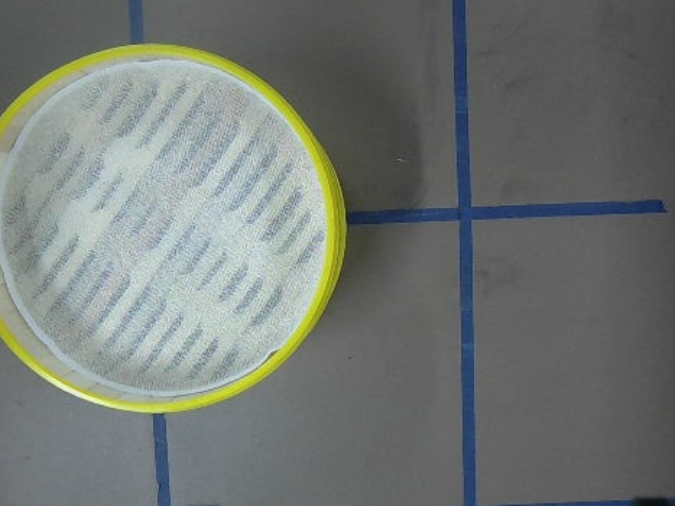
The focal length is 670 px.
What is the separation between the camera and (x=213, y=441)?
0.531m

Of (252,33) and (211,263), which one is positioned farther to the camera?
(252,33)

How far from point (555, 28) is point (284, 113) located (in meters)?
0.237

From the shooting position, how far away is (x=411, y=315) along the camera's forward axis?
51.5 cm

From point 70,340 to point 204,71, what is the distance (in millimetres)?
190

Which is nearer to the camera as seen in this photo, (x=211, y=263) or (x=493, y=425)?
(x=211, y=263)

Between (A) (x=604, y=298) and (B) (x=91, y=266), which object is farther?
(A) (x=604, y=298)

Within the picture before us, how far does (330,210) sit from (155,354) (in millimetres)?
152

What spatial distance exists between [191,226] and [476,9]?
263 mm

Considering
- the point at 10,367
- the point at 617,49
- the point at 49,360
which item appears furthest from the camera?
the point at 10,367

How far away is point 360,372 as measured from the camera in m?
0.521

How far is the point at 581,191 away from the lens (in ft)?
1.641

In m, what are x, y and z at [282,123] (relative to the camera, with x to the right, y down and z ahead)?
(-0.034, -0.080, 0.419)

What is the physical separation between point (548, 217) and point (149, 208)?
0.948ft

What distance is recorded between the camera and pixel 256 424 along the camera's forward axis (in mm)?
528

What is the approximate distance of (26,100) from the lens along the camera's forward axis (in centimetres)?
40.8

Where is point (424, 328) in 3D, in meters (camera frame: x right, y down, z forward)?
(0.067, 0.059, 0.515)

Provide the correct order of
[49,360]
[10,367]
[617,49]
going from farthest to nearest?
[10,367] > [617,49] > [49,360]

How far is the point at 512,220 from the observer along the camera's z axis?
505mm

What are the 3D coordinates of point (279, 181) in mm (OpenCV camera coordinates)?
(-36, -45, 424)

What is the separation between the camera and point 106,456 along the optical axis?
537 millimetres

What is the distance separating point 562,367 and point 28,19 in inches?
19.05

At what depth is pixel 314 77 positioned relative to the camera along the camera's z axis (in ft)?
1.655
